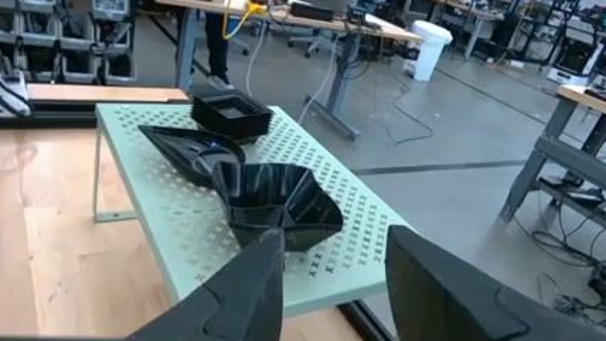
> Tell me by how much the surface at x=167, y=33 is farther from the camera than the surface at x=320, y=336. (in feet)
10.4
> Tell me by how much the surface at x=418, y=78 is farther from the camera than the surface at x=98, y=139. (in feet)
14.9
> Tell me by how much the surface at x=475, y=50 is farther from the camera than the surface at x=592, y=276. (in feet)
12.8
> Checking: how far is the surface at x=568, y=217 from my camera right now in feet?
9.5
> Between the surface at x=568, y=217 and the surface at x=592, y=276, what's the distance in feet?
1.9
